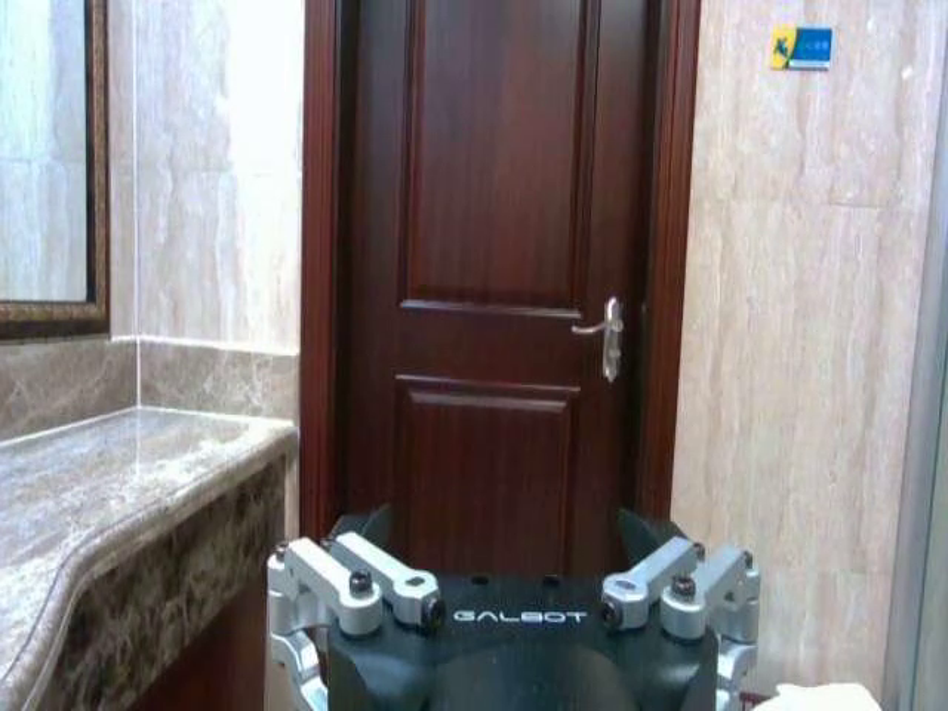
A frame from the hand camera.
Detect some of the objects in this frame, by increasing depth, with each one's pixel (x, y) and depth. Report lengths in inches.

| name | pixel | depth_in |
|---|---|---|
| blue and yellow sign | [791, 46] | 38.7 |
| framed mirror | [55, 188] | 40.5 |
| dark red wooden door | [495, 203] | 43.2 |

